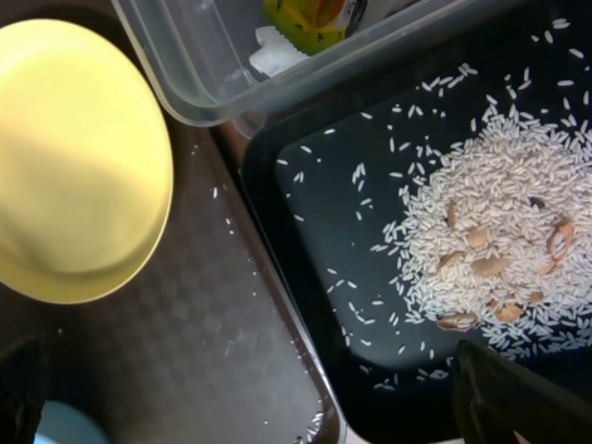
Query: For the black tray seen at (402,419) to come early in a sideways sweep across the picture, which side should the sweep start on, right or left?
Result: right
Query: If a hook dragged the yellow plate seen at (53,155) horizontally until it reached the nearer side edge of the picture, would it move right or left?
Result: left
Query: If this photo were printed on thin paper and viewed from the printed side, on which side would the black tray seen at (402,419) be: left or right?
Result: right
